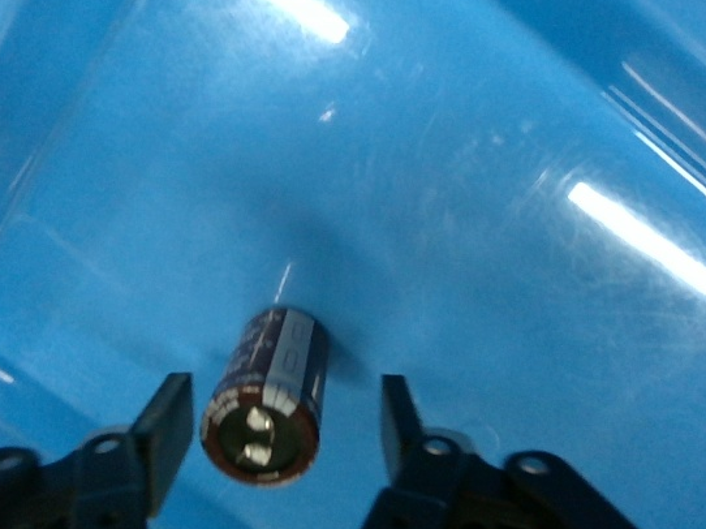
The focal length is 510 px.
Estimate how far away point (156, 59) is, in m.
0.146
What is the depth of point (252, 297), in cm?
16.6
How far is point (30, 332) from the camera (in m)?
0.175
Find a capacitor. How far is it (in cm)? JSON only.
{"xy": [267, 396], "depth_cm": 12.6}
